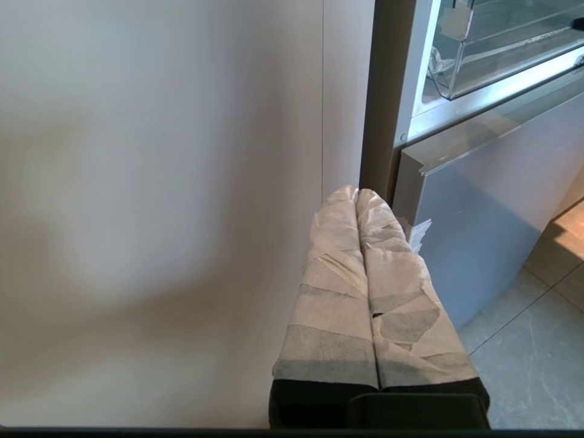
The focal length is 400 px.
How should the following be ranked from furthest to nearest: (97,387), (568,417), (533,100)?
(568,417)
(533,100)
(97,387)

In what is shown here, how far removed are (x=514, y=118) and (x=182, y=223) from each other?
1.700ft

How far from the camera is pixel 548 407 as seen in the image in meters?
1.030

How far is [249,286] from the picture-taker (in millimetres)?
590

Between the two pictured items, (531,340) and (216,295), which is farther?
(531,340)

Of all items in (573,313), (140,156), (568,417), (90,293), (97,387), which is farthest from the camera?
(573,313)

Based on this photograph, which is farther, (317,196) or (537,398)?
(537,398)

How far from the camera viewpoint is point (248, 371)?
29.83 inches

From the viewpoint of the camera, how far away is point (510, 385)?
1.074 metres

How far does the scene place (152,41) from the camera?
318mm

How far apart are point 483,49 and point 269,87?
1.254ft

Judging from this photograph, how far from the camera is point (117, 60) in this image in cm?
31.3

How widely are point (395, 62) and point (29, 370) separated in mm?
540

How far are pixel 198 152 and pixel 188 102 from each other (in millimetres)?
54

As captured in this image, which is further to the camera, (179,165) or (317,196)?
(317,196)

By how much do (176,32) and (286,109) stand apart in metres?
0.140

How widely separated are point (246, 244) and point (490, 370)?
945mm

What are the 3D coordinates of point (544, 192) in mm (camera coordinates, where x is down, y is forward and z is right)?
(-60, 852, 565)

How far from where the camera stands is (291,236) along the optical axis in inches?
22.59

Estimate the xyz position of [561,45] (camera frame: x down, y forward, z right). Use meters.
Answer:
(-0.304, 0.663, 0.470)

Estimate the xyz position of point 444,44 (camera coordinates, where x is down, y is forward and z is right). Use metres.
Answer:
(-0.223, 0.496, 0.194)

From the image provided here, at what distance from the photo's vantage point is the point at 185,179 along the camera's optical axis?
16.25 inches

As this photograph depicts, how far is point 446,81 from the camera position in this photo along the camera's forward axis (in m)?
0.539
